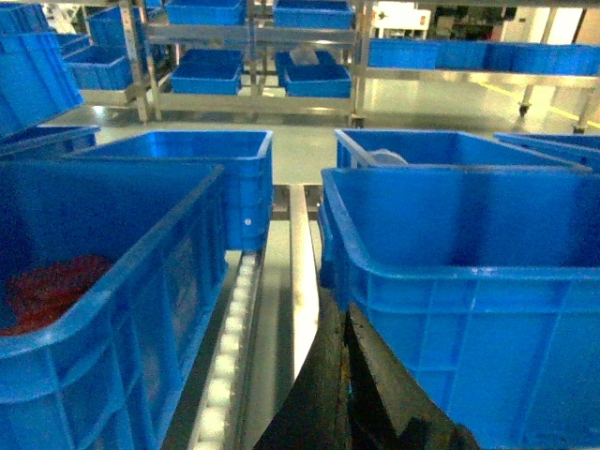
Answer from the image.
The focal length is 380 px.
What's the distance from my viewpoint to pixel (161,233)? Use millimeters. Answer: 297
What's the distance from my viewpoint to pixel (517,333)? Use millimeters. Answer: 263
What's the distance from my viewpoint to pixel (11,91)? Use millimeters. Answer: 710
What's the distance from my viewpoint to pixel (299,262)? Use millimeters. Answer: 583
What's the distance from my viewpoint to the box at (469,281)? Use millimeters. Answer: 242
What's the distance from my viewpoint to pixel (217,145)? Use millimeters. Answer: 971
